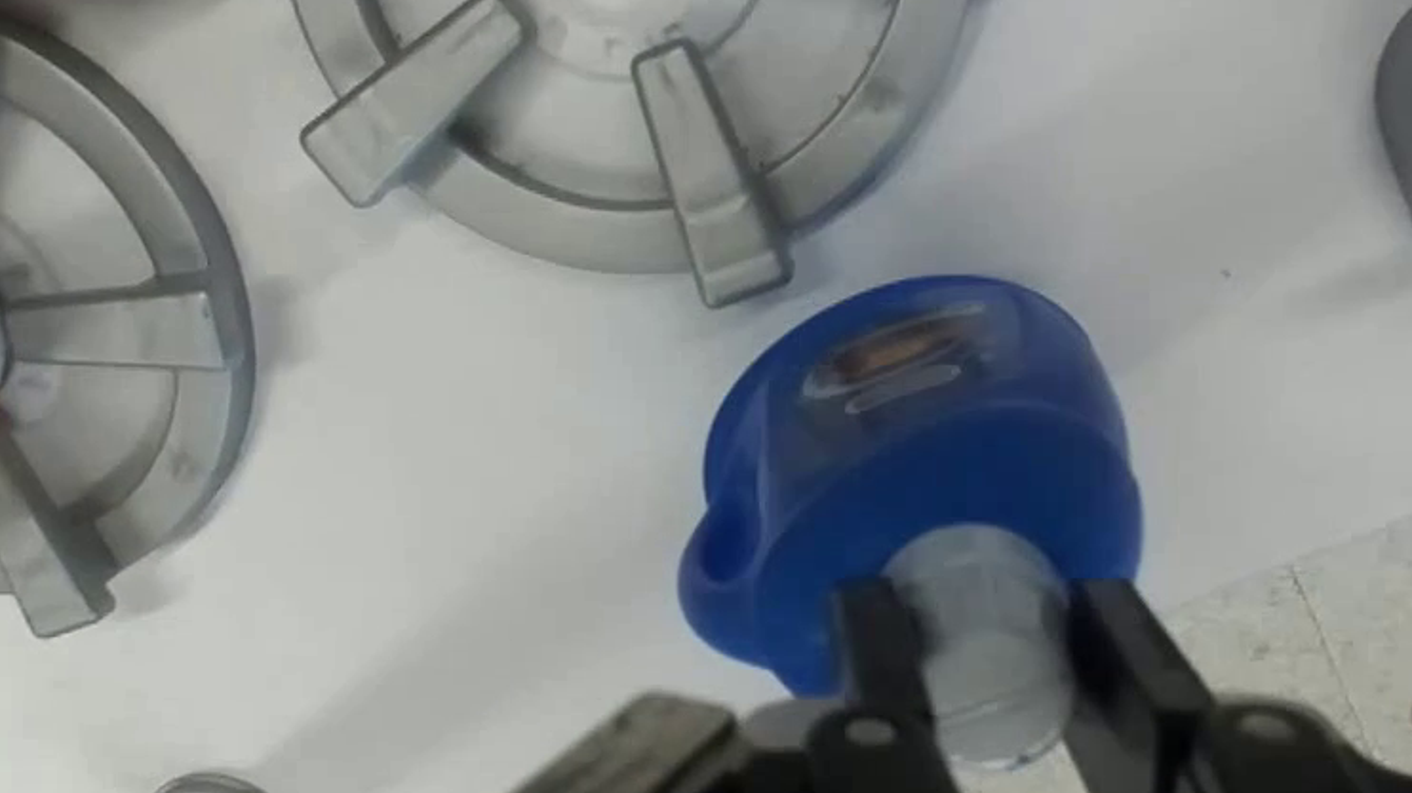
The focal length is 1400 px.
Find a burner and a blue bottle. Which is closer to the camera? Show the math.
Burner: at (630, 31), depth ≈ 26.3 cm
Blue bottle: at (918, 430), depth ≈ 17.8 cm
Comparison: 17.8 < 26.3
Closer: blue bottle
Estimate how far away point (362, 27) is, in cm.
26.8
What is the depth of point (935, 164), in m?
0.270
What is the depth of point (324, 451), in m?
0.312
